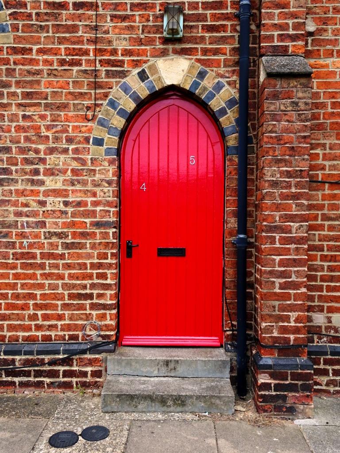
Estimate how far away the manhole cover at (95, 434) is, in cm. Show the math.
Opposite edges: (80, 433), (109, 433)
Physical size ~ 20.5 cm
Size in pixels = 109 - 80 = 29 px
Focal length ~ 410 px
Distance from the camera = focal length * physical size / size in pixels = 410 * 20.5 / 29 = 289.8 cm
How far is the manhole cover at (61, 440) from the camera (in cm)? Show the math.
Opposite edges: (48, 439), (78, 438)
Physical size ~ 21.0 cm
Size in pixels = sqrt((78 - 48)**2 + (439 - 438)**2) = 30 px
Distance from the camera = focal length * physical size / size in pixels = 410 * 21.0 / 30 = 287.0 cm
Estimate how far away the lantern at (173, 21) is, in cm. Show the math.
Opposite edges: (174, 5), (172, 38)
Physical size ~ 26.7 cm
Size in pixels = sqrt((174 - 172)**2 + (38 - 5)**2) = 33 px
Distance from the camera = focal length * physical size / size in pixels = 410 * 26.7 / 33 = 331.7 cm
